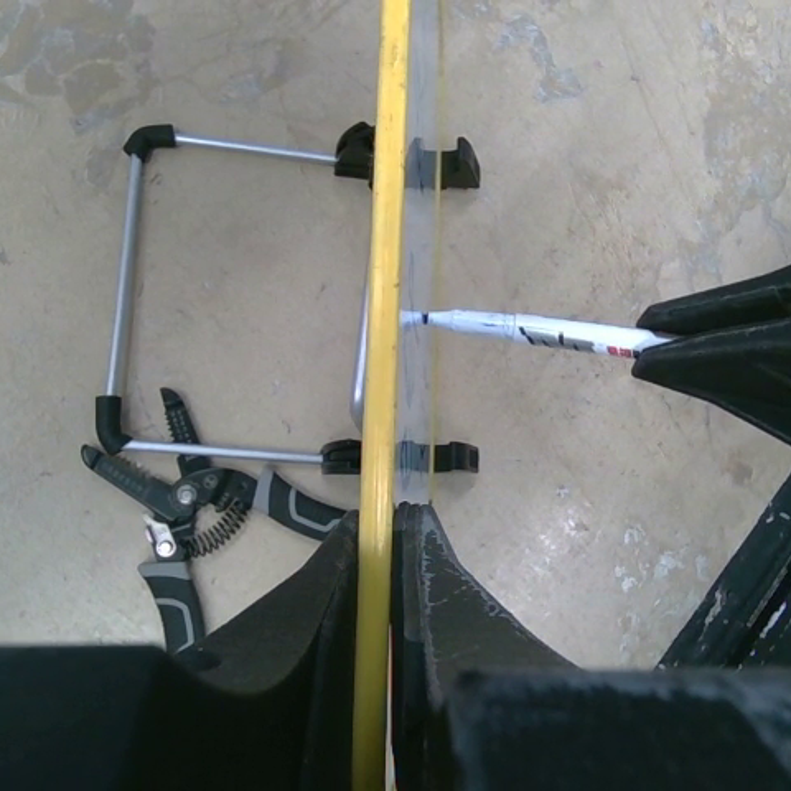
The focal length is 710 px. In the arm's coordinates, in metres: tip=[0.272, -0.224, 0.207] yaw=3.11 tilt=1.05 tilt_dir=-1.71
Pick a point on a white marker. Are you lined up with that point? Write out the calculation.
White marker: at (620, 341)
Going straight down, the gripper lands at: (330, 530)
Offset right in the image ≈ 0.083 m
Offset up in the image ≈ 0.060 m
Image right, in the arm's axes = (cos(yaw), sin(yaw)) = (cos(3.11), sin(3.11)) = (-1.000, 0.032)
Image up, in the arm's axes = (-sin(yaw), cos(yaw)) = (-0.032, -1.000)
Move = offset right × image right + offset up × image up = 0.083 × (-1.000, 0.032) + 0.060 × (-0.032, -1.000) = (-0.085, -0.057) m
New position = tip + move = (0.272, -0.224) + (-0.085, -0.057) = (0.187, -0.281) m
Length of the move = √((-0.085)² + (-0.057)²) = 0.102 m
Lined up (within 0.02 m)? 0.102 ≥ 0.02, so no
